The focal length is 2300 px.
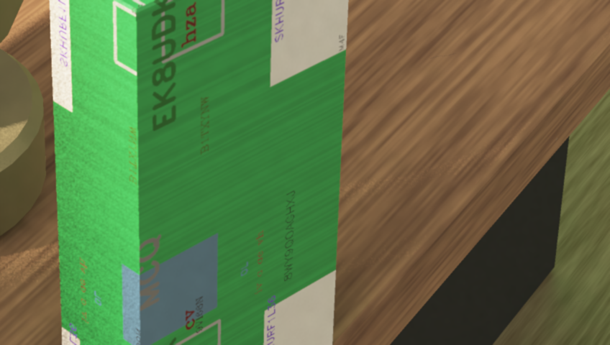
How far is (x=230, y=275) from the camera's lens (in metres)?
0.73

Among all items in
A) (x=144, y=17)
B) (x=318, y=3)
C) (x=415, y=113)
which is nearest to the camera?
(x=144, y=17)

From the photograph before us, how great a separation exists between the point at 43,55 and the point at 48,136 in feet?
0.20

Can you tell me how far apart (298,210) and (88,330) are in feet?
0.25

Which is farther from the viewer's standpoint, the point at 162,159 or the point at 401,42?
the point at 401,42

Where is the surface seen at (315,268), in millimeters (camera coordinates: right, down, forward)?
(3, 32, 762)

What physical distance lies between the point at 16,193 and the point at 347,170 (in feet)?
0.43

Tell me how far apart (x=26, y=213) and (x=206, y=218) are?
16.0 cm

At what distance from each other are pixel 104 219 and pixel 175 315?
0.136 ft

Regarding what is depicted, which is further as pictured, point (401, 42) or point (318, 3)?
point (401, 42)

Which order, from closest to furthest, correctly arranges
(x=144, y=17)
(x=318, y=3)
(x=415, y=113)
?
(x=144, y=17) → (x=318, y=3) → (x=415, y=113)

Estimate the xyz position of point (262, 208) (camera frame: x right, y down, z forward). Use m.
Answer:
(-0.014, 0.011, 0.726)

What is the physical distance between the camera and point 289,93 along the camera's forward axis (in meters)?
0.71

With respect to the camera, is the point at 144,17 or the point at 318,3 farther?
the point at 318,3

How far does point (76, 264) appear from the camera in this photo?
0.72m

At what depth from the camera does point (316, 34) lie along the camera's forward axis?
2.323 ft

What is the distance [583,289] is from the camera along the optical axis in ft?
7.70

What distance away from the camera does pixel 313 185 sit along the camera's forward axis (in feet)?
2.43

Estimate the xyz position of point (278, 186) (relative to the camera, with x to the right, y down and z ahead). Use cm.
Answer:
(-0.9, 0.4, 72.7)

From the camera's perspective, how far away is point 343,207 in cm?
85.9

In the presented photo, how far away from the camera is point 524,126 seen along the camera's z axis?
0.91 metres

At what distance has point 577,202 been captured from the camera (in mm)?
2476
